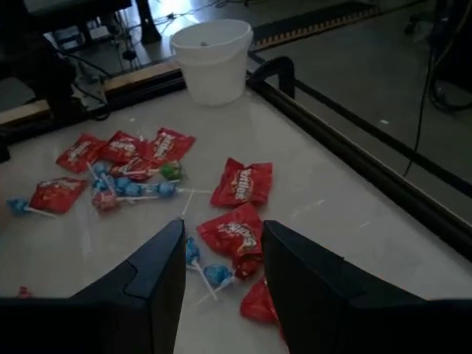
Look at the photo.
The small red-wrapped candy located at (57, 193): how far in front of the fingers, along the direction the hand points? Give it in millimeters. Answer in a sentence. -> The approach depth from the fingertips to the small red-wrapped candy located at (57, 193) is about 333 mm.
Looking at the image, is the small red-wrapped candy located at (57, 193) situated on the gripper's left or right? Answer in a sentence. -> Compared with the jaws, the small red-wrapped candy located at (57, 193) is off to the left.
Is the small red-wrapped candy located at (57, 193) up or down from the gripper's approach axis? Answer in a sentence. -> In gripper coordinates, the vertical direction toward the small red-wrapped candy located at (57, 193) is down.
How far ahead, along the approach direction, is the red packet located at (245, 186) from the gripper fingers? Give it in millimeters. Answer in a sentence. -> The approach depth from the fingertips to the red packet located at (245, 186) is about 291 mm.
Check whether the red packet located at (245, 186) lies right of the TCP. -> Yes
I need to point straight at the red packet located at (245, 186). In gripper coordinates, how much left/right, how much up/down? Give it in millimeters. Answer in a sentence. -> To center the red packet located at (245, 186) on the tool axis, the gripper moves 52 mm to the right and 100 mm down.
